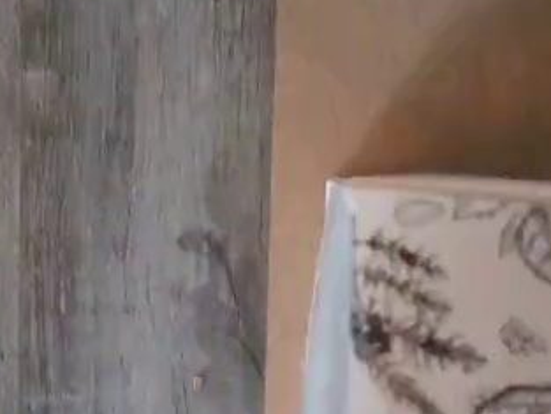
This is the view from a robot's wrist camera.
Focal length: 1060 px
In the real scene, point (99,265) and point (60,122) are separated by 5.3 cm, point to point.
From the lens, point (48,120) is about 37.9 cm away.
Measured in 3D, the distance from point (240,337) to point (483,120) is 12.9 cm.
The camera depth at point (60,122) is 38.0 cm.
